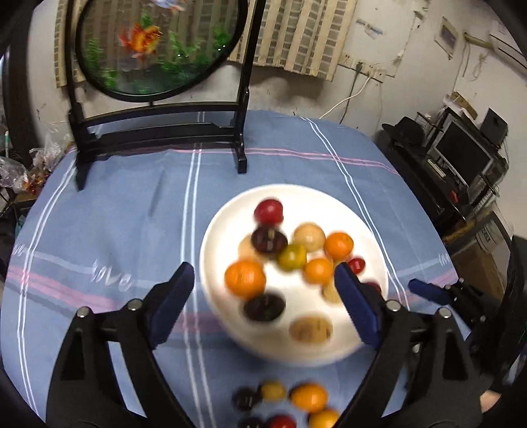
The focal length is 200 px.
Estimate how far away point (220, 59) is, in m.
0.264
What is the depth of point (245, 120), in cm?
49.3
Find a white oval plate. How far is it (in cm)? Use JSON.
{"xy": [269, 340], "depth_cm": 18.2}
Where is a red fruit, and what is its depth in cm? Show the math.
Location: (269, 210)
Edge pixels: (254, 212), (282, 212)
Span in pixels = 282 - 254 = 28 px
True span ≈ 3.9 cm
Distance = focal length × true span / span in pixels = 200 × 3.9 / 28 = 27.9 cm
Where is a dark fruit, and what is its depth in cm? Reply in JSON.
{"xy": [267, 307], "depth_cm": 18.2}
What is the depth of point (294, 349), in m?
0.177
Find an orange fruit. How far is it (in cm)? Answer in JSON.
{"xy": [246, 280], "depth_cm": 19.7}
